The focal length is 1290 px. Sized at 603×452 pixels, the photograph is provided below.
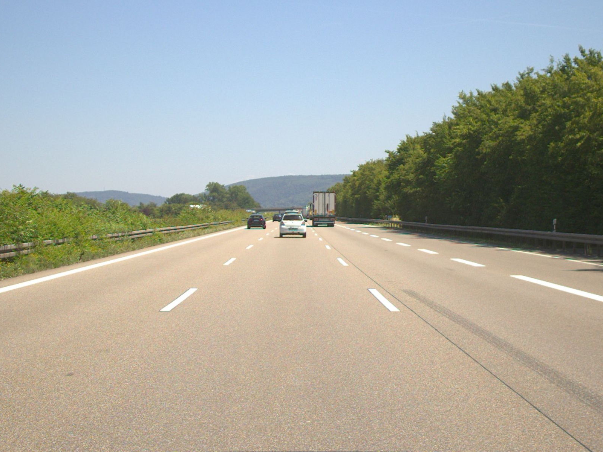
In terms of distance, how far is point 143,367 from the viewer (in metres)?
12.5

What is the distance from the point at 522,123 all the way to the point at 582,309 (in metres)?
46.3

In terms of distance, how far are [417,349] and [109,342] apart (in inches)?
140

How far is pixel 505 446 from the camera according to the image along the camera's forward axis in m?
8.35

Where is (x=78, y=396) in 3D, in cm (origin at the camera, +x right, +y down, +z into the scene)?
(-182, 138, 1056)

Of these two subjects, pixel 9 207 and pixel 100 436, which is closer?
pixel 100 436

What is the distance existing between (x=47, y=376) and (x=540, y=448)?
526cm

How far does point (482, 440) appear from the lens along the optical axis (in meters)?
8.55

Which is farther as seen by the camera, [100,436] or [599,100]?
[599,100]

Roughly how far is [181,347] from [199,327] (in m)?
2.36

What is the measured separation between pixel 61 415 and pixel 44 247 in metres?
25.6

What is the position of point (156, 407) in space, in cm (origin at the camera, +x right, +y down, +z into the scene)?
(-112, 139, 995)

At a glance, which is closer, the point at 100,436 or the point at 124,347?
the point at 100,436

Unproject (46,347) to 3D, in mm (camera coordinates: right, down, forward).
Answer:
(-2827, 1345, 14349)

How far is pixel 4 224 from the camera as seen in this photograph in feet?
103

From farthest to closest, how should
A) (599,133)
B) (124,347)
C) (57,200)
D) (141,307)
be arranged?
(599,133)
(57,200)
(141,307)
(124,347)

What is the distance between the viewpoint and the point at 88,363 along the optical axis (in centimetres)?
1277

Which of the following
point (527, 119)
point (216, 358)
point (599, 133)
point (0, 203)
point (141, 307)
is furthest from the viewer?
point (527, 119)

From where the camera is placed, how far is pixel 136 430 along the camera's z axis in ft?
29.4

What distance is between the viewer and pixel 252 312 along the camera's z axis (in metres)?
19.4

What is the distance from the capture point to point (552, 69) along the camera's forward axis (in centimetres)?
6801

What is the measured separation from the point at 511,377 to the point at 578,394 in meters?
1.16

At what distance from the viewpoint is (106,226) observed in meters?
46.4
